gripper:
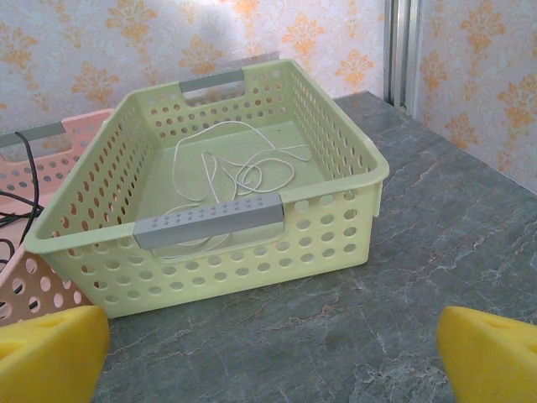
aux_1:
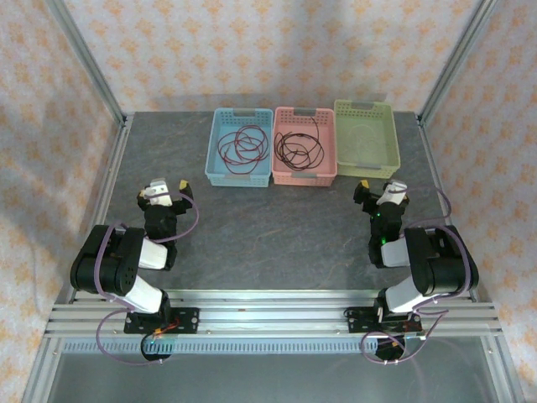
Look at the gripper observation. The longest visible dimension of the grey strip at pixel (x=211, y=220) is eight centimetres.
